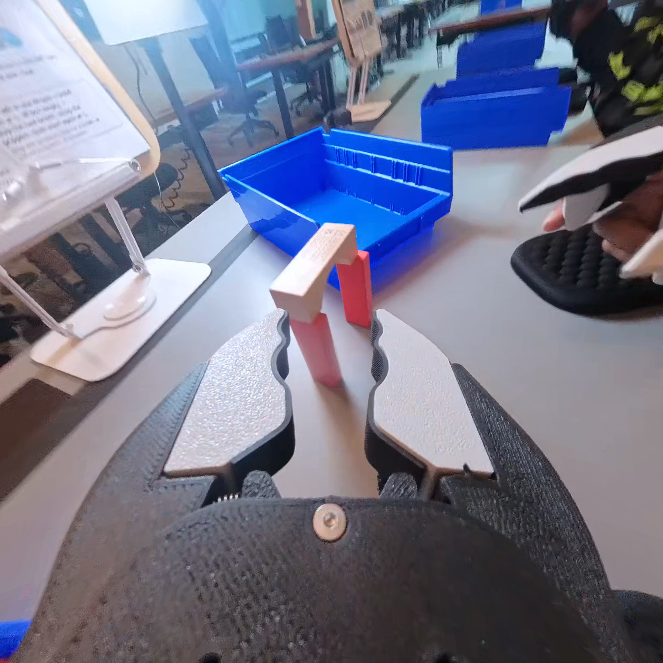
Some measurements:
1. At what distance from the camera does the spot at (495, 51) appear? A rough figure will do. Spell it out.
one hundred centimetres
2. does the spot at (618, 426) sit closer to the lens than the spot at (238, 69) does
Answer yes or no.
yes
3. camera to the spot at (510, 626) distance pls
A rough figure will do. Spell it out.
four centimetres
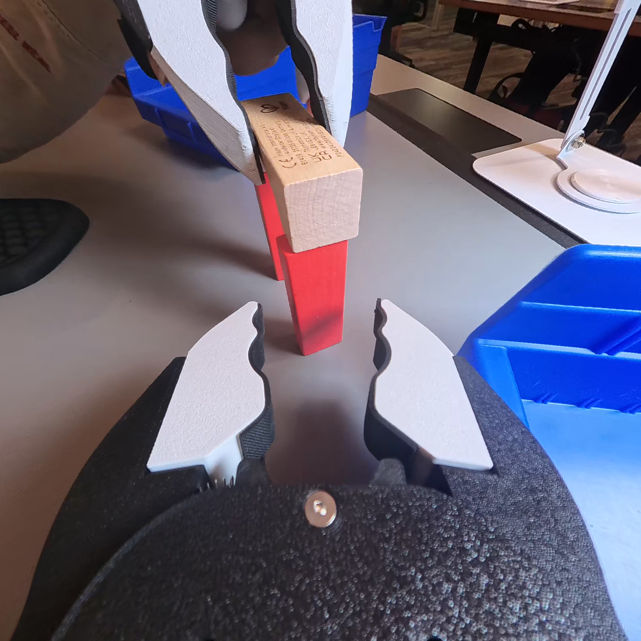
4. At what distance from the camera does the spot at (258, 382) appear? A rough figure will do. Spell it out.
eight centimetres
5. does the spot at (130, 334) sit closer to the lens than the spot at (99, 232) does
Answer yes or no.
yes
6. camera to the spot at (270, 190) distance pls
A rough figure will do. Spell it out.
sixteen centimetres
